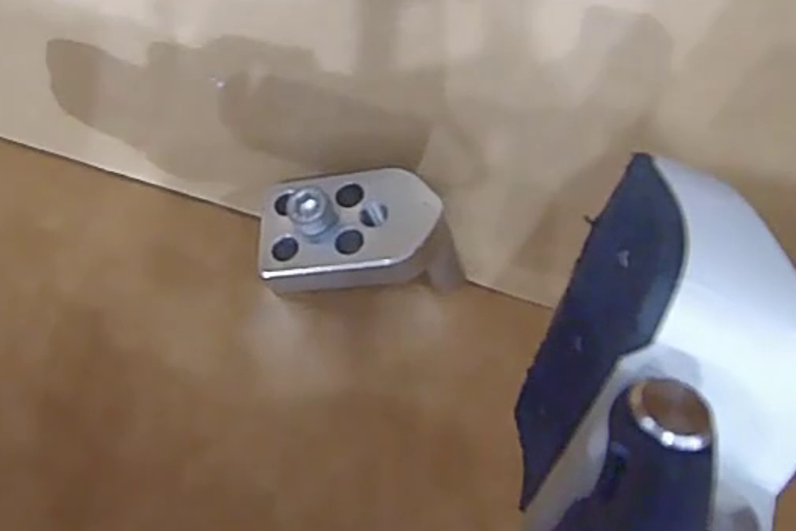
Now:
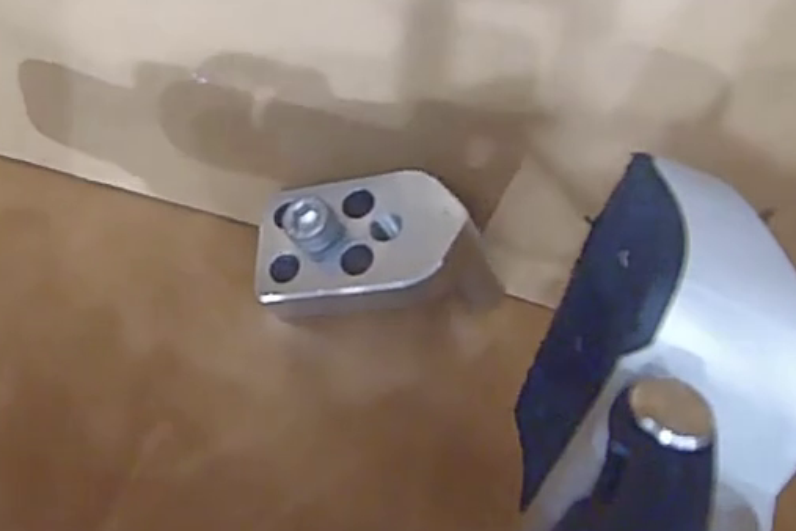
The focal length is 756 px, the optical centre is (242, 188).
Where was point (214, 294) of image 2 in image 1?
[218, 274]
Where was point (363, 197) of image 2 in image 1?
[354, 189]
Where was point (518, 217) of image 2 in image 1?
[477, 201]
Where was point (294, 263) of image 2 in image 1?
[293, 245]
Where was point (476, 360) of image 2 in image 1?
[443, 333]
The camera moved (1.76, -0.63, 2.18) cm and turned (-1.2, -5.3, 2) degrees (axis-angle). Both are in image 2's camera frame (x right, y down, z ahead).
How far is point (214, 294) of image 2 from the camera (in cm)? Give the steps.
Same point in image 1: (218, 274)
Lens distortion: small
Corrected for the turn = (218, 274) rotated by (1.2, 5.3, -2) degrees = (291, 258)
Shift in x = 291 - 214 = 77 px
Pixels from centre = 291 - 242 = 49 px
Depth = (focal length * move right - pixels from centre * move ahead) / shift = (756 * 1.76 - 49 * 2.18) / 77 = (1330.56 - 106.82) / 77 = 1223.74 / 77 = 15.9 cm
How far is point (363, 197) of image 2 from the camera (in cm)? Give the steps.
Same point in image 1: (354, 189)
Lens distortion: small
Corrected for the turn = (354, 189) rotated by (1.2, 5.3, -2) degrees = (426, 168)
Shift in x = 426 - 363 = 63 px
Pixels from centre = 426 - 242 = 184 px
Depth = (focal length * move right - pixels from centre * move ahead) / shift = (756 * 1.76 - 184 * 2.18) / 63 = (1330.56 - 401.12) / 63 = 929.44 / 63 = 14.8 cm
